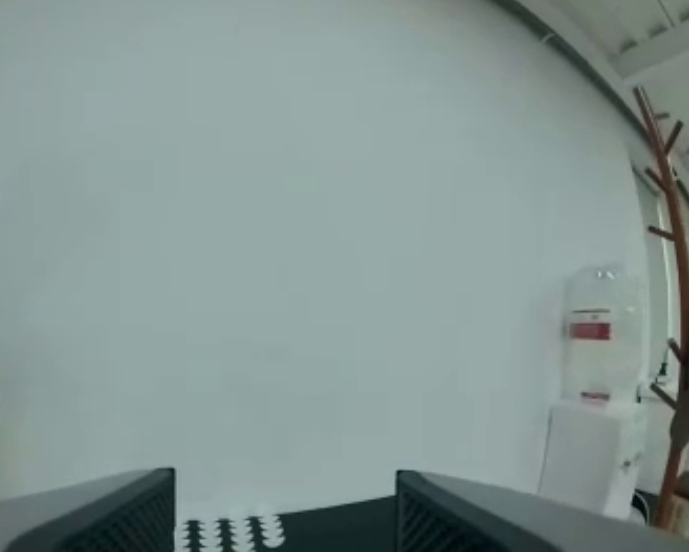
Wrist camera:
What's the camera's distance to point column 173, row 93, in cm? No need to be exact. It's 63 centimeters away.
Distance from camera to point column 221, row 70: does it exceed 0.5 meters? Yep
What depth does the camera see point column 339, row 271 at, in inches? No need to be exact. About 29 inches.
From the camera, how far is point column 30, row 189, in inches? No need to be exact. About 18 inches from the camera.
